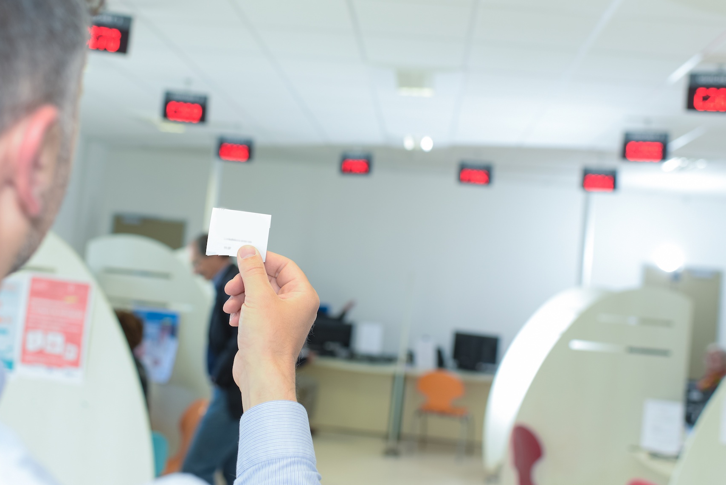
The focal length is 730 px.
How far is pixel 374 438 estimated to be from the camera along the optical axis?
7826 mm

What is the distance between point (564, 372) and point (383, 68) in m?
2.50

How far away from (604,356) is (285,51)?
292 centimetres

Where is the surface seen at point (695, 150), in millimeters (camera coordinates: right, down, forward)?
(3294, -912, 7305)

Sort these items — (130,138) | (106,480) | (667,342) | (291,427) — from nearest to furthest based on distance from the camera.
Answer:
(291,427)
(106,480)
(667,342)
(130,138)

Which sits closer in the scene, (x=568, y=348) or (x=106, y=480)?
(x=106, y=480)

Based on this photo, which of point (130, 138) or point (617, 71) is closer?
point (617, 71)

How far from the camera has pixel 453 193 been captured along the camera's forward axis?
10417 mm

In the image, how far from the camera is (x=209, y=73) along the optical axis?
595 centimetres

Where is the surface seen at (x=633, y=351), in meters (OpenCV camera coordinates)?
(1.58, 0.63, 4.31)

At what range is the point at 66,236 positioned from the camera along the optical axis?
9.81 m

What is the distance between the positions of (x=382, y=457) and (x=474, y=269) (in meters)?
3.94

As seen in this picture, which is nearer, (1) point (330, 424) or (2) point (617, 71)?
(2) point (617, 71)

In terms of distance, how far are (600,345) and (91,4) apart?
4135 millimetres

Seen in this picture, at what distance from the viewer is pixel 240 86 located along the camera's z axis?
6345mm

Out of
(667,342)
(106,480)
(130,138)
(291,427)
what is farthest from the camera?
(130,138)

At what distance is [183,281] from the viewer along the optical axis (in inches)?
203

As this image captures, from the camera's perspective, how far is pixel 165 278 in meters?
5.24

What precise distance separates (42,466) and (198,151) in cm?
1021

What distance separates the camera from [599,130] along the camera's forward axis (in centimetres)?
687

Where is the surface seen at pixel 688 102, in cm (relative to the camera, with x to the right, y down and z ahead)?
(208, -89, 471)

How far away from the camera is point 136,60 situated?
572 cm

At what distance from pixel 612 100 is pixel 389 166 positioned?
15.9 feet
